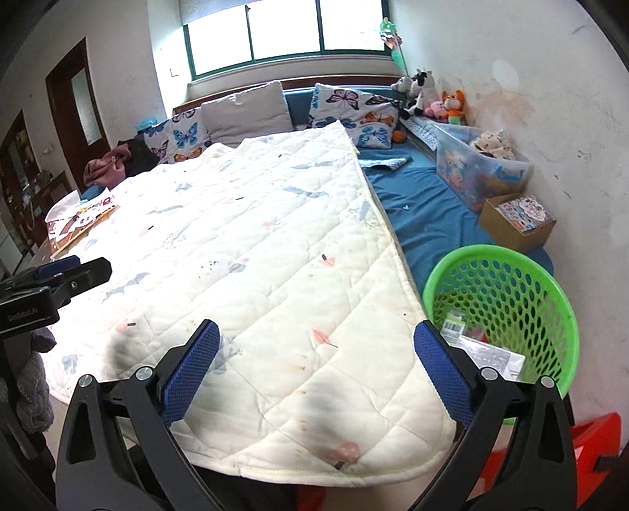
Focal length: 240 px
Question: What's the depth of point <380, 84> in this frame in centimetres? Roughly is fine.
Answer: 159

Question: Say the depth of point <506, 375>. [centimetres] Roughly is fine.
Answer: 21

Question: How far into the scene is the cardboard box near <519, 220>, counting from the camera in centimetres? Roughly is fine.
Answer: 63

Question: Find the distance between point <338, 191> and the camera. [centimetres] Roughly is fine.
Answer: 38

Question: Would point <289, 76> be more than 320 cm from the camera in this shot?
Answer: No.

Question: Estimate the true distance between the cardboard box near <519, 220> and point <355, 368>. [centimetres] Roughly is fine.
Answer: 85

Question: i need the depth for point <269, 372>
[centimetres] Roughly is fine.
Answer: 19

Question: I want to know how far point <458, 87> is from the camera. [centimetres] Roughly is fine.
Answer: 98

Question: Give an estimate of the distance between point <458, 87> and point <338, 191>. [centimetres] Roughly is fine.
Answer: 133

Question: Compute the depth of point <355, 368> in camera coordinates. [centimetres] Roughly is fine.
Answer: 18

